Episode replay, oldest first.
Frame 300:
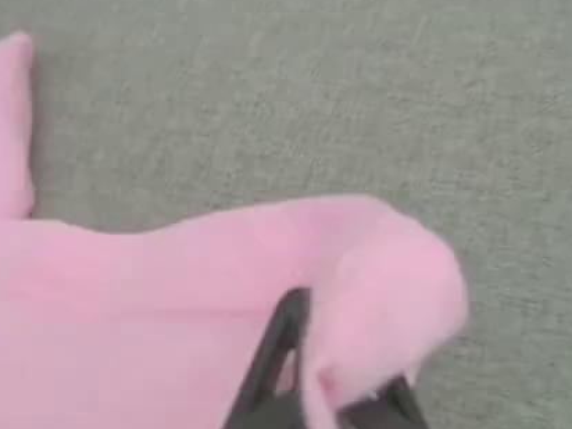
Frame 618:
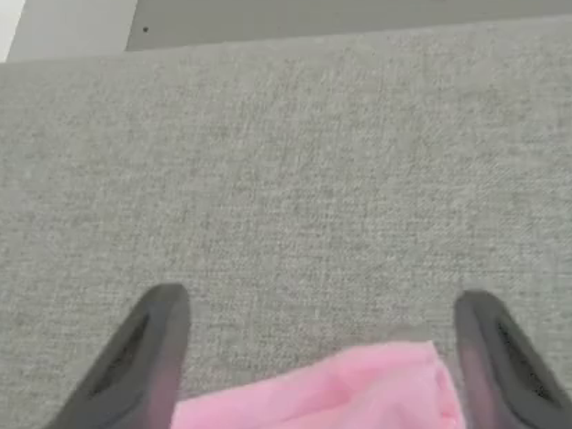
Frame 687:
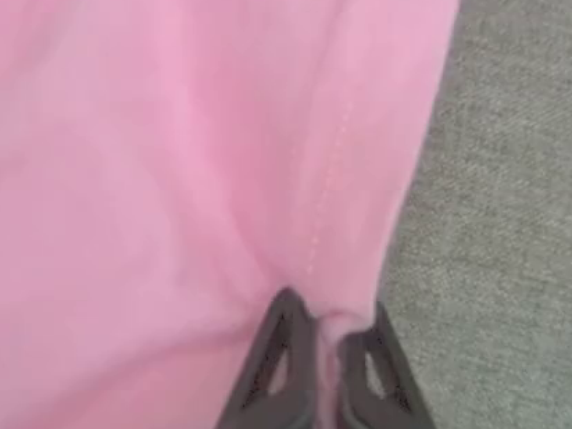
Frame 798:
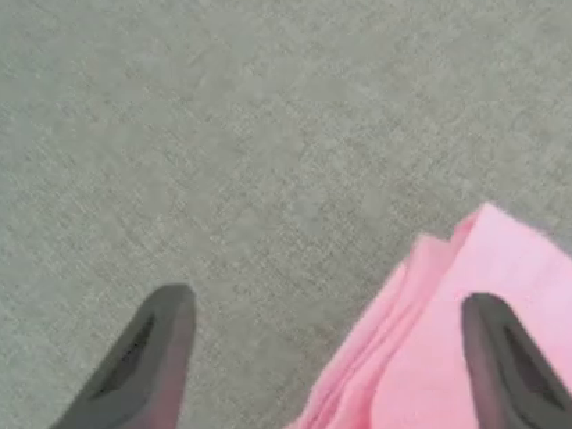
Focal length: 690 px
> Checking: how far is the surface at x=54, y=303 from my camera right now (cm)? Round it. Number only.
25
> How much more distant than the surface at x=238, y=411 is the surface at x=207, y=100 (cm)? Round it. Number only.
3
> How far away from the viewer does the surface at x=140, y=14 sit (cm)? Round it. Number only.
27
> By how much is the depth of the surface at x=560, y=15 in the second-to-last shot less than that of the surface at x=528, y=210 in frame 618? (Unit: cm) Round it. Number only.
4
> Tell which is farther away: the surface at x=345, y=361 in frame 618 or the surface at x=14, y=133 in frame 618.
surface at x=14, y=133 in frame 618
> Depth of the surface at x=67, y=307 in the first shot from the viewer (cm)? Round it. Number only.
15
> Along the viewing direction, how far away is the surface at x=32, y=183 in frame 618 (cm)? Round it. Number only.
21
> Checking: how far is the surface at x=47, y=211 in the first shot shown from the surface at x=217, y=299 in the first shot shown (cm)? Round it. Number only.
8
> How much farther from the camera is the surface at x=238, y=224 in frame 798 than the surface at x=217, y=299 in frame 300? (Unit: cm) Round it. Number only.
9
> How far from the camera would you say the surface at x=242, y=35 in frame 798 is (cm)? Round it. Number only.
26
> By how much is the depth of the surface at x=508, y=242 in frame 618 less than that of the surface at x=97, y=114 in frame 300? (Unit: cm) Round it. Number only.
5
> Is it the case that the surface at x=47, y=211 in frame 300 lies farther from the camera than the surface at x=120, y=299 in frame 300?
Yep
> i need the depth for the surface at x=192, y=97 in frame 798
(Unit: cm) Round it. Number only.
25
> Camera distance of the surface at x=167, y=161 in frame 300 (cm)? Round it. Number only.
20
